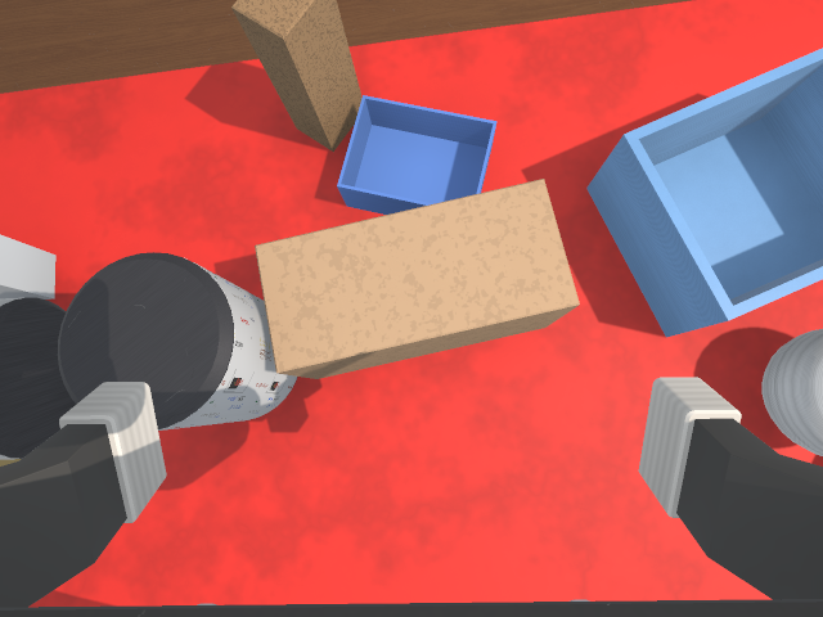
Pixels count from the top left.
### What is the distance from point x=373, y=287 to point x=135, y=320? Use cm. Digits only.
9.9

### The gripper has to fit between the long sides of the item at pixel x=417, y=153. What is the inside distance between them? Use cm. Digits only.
5.5

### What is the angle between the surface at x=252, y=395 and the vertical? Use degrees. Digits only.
0

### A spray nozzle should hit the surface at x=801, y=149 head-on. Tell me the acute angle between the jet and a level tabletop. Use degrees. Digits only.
0

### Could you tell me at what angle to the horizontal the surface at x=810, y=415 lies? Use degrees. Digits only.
63

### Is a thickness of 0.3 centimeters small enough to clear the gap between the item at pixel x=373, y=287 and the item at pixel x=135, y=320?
Yes.

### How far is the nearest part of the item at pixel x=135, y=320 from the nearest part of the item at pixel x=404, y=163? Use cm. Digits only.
7.8

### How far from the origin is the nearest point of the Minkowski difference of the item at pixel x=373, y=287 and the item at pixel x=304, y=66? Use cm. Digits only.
8.0

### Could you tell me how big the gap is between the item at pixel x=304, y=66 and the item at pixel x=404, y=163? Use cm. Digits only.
0.8

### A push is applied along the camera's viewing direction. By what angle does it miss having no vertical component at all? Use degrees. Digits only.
80

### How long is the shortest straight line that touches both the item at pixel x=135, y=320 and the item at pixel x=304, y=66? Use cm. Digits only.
10.7

